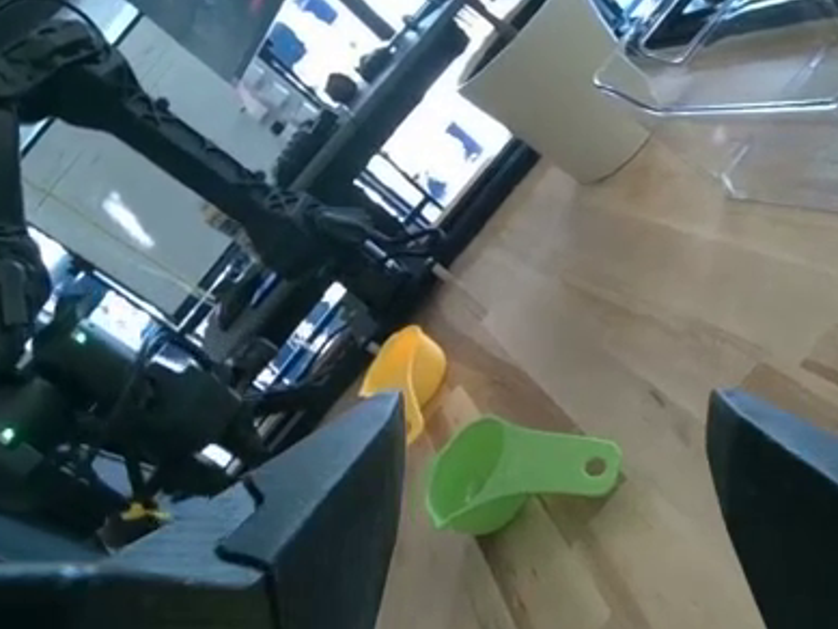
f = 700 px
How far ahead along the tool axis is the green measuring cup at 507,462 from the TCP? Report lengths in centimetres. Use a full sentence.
Ignoring sideways offset, the green measuring cup at 507,462 is ahead of the fingertips along the approach axis by 21.9 cm.
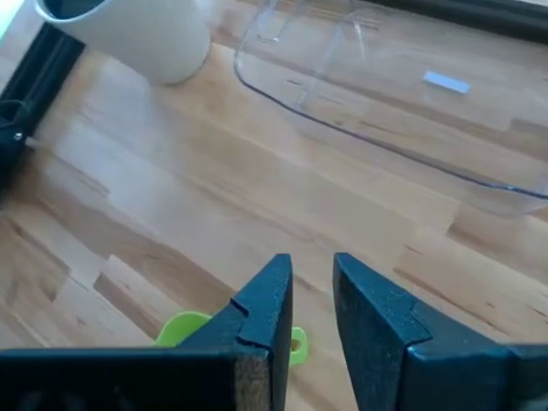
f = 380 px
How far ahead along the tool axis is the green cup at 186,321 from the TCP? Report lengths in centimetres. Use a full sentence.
Ignoring sideways offset, the green cup at 186,321 is ahead of the fingertips along the approach axis by 18.3 cm.
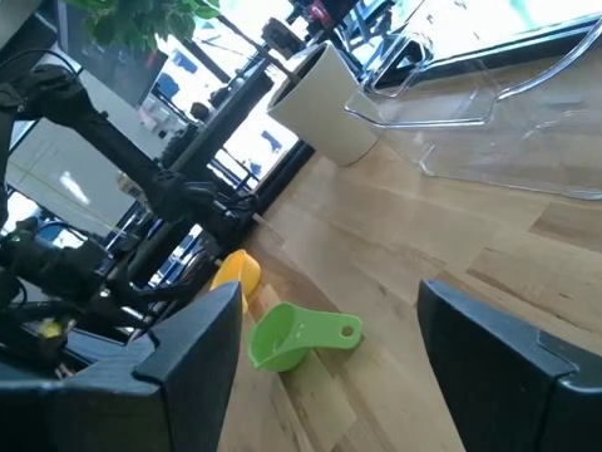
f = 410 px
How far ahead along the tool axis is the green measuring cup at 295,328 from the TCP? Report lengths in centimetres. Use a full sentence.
Ignoring sideways offset, the green measuring cup at 295,328 is ahead of the fingertips along the approach axis by 21.8 cm.
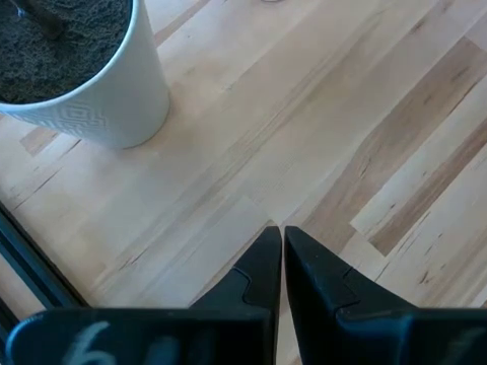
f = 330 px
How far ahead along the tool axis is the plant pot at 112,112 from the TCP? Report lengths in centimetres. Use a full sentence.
Ignoring sideways offset, the plant pot at 112,112 is ahead of the fingertips along the approach axis by 13.8 cm.
